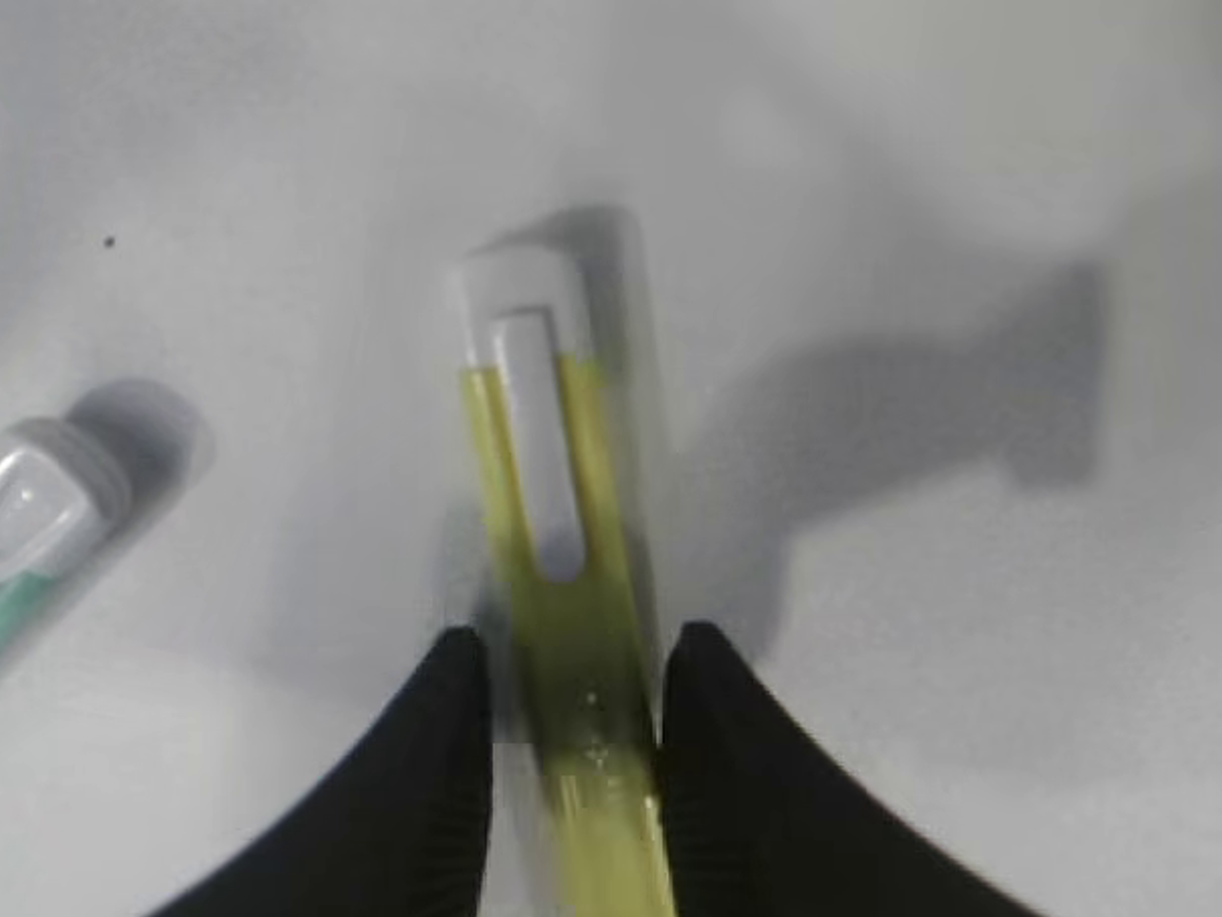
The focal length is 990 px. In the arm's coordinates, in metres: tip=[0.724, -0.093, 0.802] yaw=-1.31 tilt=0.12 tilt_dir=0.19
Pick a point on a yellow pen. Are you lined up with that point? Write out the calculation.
Yellow pen: at (570, 667)
Where the gripper would land: (569, 655)
Gap right in the picture ≈ 0.000 m
Gap up in the picture ≈ 0.001 m
Picture right, in the arm's axes = (cos(yaw), sin(yaw)) = (cos(-1.31), sin(-1.31)) = (0.258, -0.966)
Picture up, in the arm's axes = (-sin(yaw), cos(yaw)) = (0.966, 0.258)
Move = gap right × picture right + gap up × picture up = 0.000 × (0.258, -0.966) + 0.001 × (0.966, 0.258) = (0.001, 0.000) m
New position = tip + move = (0.724, -0.093) + (0.001, 0.000) = (0.725, -0.093) m
Distance to move = √(0.001² + 0.000²) = 0.001 m
Lined up (within 0.02 m)? 0.001 < 0.02, so yes
